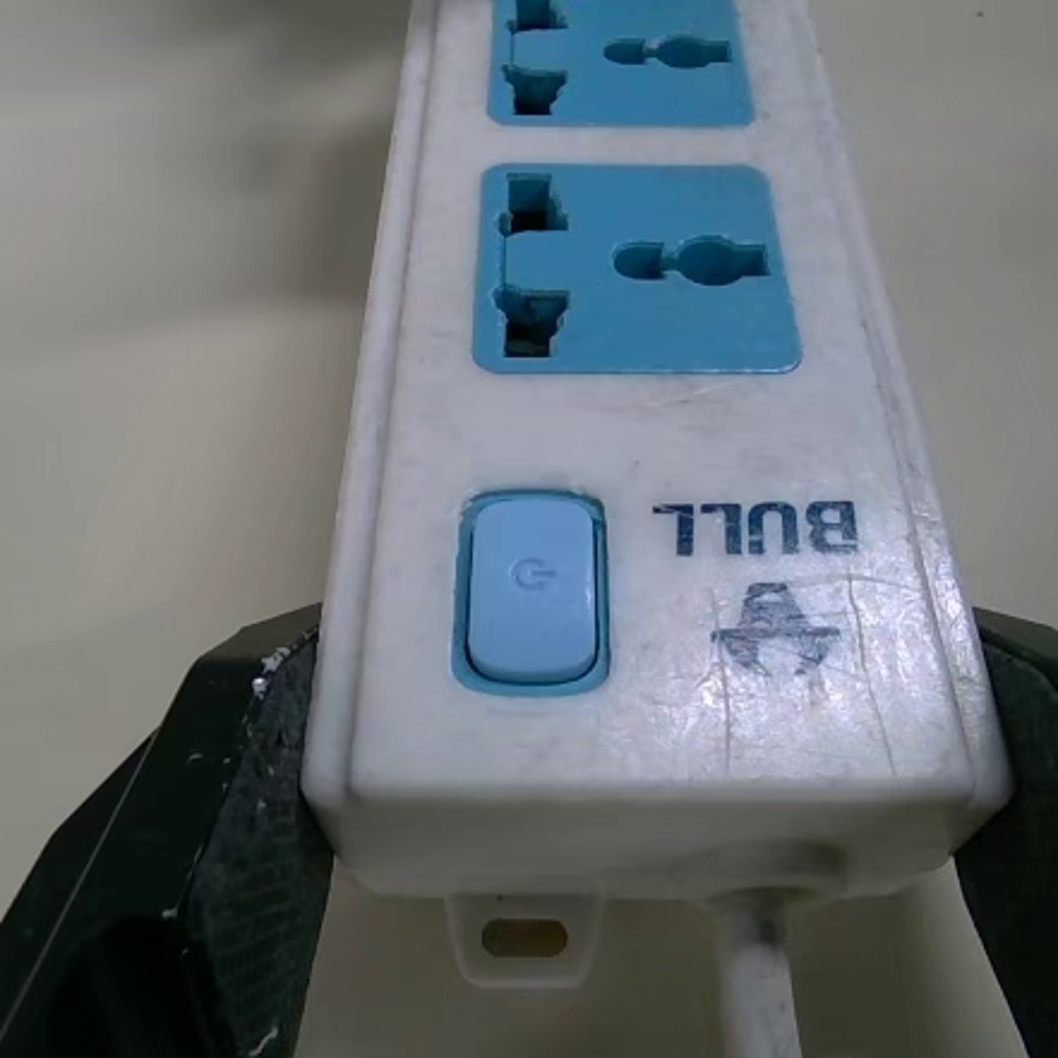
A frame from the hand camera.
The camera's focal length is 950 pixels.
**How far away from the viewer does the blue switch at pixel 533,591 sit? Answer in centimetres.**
7.9 centimetres

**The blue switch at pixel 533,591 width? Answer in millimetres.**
12 millimetres

